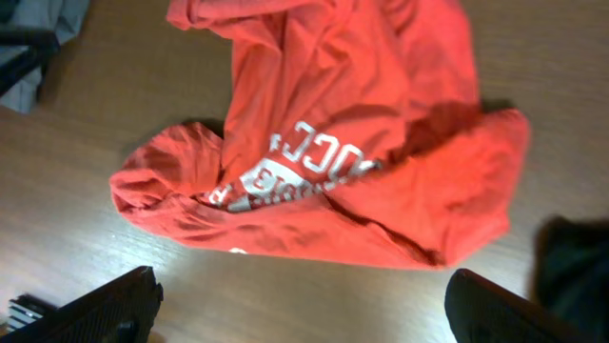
Q1. How much further along its pointing direction must the tool tip go to reach the level of the fabric @ <358, 171> in cm? Digits only.
A1. 26.2

Q2. Lateral offset direction of the fabric @ <358, 171> relative to the TCP: left or right?
A2. right

